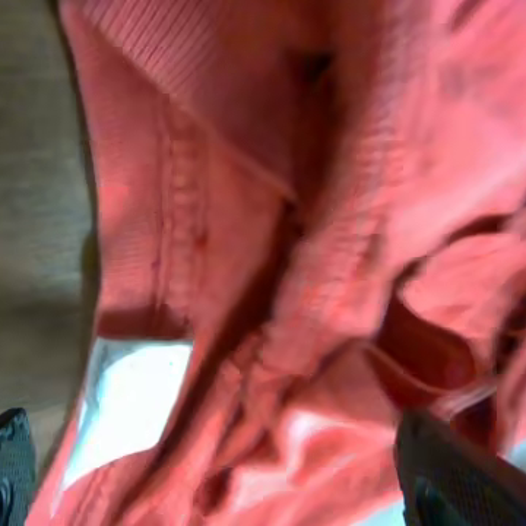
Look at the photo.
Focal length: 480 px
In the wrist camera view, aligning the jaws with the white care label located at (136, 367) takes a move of 1.8 centimeters to the left and 0.3 centimeters up.
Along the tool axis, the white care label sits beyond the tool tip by 1.7 centimeters.
